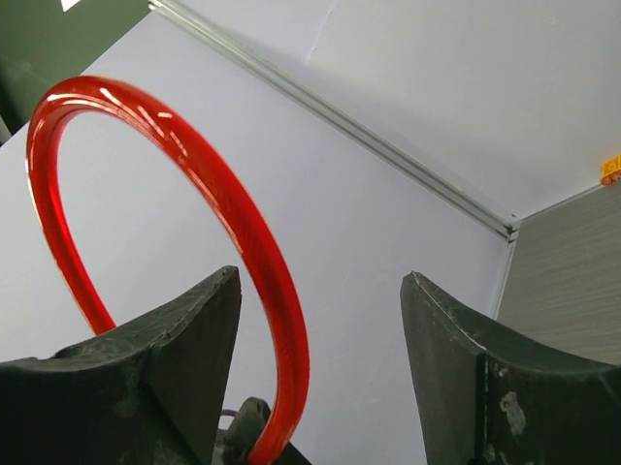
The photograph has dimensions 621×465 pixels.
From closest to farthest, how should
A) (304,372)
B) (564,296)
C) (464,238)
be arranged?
(304,372) < (564,296) < (464,238)

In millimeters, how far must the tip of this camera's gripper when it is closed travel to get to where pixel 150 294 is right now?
623

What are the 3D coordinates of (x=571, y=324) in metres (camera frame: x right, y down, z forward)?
(0.412, 0.144, 0.638)

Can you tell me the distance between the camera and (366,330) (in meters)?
0.81

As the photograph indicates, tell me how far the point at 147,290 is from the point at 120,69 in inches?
17.11

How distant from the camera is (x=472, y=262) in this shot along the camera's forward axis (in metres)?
0.94

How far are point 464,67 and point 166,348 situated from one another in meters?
0.76

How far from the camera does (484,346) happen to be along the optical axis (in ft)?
0.26

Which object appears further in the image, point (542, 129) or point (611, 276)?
point (542, 129)

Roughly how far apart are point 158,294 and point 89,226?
160 millimetres

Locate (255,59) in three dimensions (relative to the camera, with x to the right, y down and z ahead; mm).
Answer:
(-117, -371, 903)

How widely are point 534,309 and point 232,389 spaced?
0.55 meters

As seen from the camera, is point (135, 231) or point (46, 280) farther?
point (135, 231)

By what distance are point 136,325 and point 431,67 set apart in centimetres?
76.5

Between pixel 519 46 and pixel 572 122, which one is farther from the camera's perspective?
pixel 572 122

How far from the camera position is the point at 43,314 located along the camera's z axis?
646 mm

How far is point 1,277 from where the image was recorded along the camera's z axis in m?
0.64

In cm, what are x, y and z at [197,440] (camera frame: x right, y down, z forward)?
(-2.8, 5.2, 10.5)

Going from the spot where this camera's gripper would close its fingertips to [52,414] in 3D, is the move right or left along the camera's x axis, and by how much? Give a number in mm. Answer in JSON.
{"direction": "left", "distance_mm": 36}

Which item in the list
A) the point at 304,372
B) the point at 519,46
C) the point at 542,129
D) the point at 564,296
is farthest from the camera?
the point at 542,129

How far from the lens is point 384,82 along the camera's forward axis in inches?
32.17

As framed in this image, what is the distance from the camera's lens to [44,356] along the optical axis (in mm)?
629

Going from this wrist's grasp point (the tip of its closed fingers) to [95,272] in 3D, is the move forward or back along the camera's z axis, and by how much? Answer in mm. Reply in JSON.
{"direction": "forward", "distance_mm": 538}

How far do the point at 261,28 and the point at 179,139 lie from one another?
32.68 inches

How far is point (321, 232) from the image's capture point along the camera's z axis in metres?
0.85

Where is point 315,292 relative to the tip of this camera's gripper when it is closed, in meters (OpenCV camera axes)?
(0.007, 0.097, 0.653)

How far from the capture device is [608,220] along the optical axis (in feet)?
2.24
